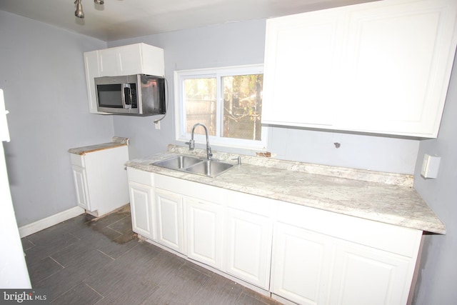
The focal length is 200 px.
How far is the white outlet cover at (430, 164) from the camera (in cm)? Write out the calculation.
Edges: (432, 155), (427, 178)
Actual size ≈ 14.3 cm
Apparent size = √((432 - 427)² + (178 - 155)²) = 24 px
Distance = focal length × actual size / apparent size = 200 × 14.3 / 24 = 119.2 cm
